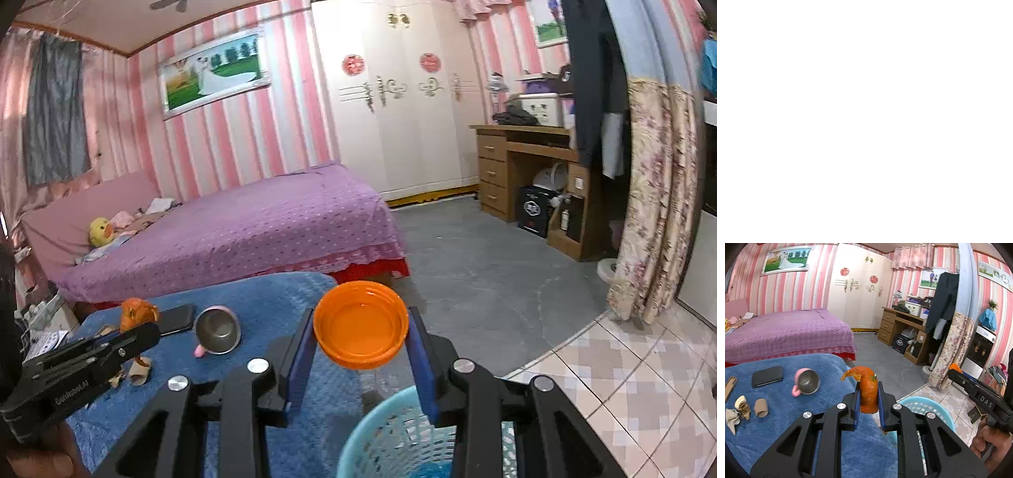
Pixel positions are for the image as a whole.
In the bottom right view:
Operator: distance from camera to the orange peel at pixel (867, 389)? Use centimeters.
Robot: 10.1 cm from the camera.
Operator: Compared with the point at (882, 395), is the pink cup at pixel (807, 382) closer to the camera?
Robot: No
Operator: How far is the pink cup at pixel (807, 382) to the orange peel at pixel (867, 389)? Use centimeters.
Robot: About 30.4 cm apart.
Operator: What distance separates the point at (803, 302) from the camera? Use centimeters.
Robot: I'd say 212.2 cm.
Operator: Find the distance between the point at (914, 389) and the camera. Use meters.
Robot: About 1.164 m.
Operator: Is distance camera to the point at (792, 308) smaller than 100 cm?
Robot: No
